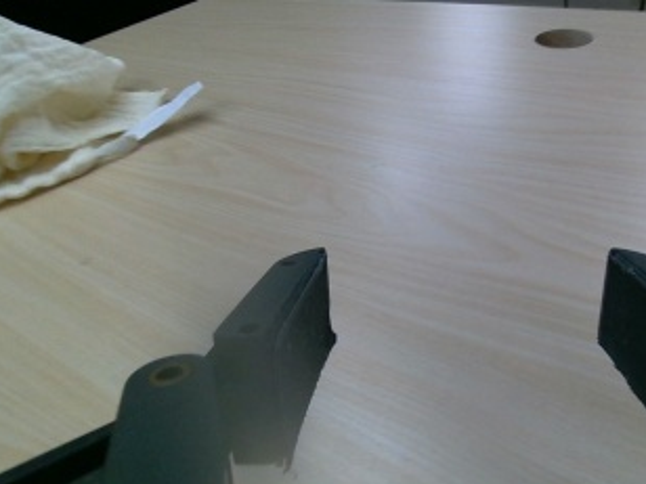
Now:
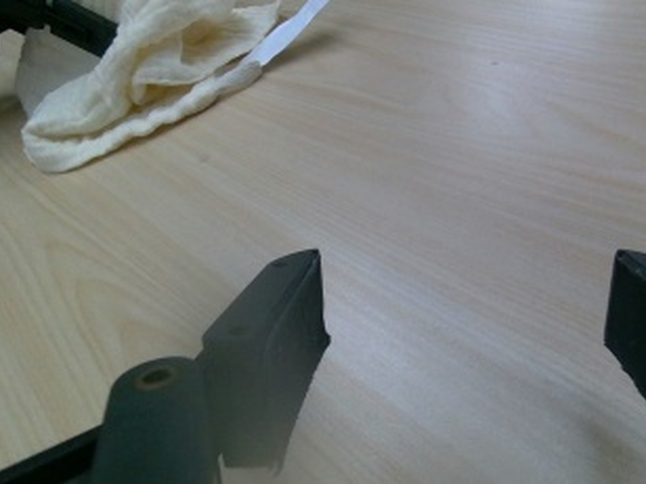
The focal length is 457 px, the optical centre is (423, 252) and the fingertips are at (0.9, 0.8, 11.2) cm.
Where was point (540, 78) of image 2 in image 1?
[406, 179]
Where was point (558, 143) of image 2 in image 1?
[424, 239]
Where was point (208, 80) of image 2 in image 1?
[85, 149]
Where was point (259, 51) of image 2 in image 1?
[136, 127]
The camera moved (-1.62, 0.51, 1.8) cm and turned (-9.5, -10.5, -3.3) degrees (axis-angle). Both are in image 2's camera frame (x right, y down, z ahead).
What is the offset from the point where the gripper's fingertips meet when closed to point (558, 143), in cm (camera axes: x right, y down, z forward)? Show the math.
In image 1: (424, 239)
Lens distortion: small
Corrected for the turn = (424, 239) rotated by (9.5, 10.5, 3.3) degrees = (513, 164)
Shift in x = 513 - 558 = -45 px
Pixels from centre = 513 - 423 = 90 px
Depth = (focal length · move right - pixels from centre · move ahead) / shift = (457 · (-1.62) - 90 · 1.8) / (-45) = (-740.34 - 162) / (-45) = -902.34 / (-45) = 20.1 cm
Right of the camera = (x - centre x) · depth / focal length = (558 - 423) · 20.1 / 457 = 5.9 cm
Down from the camera = (y - centre y) · depth / focal length = (143 - 252) · 20.1 / 457 = -4.8 cm
From the fingertips = (right, down, depth) - fingertips = (5.9, -4.8, 20.1) - (0.9, 0.8, 11.2) = (5.0, -5.6, 8.9) cm
Between the fingers? no
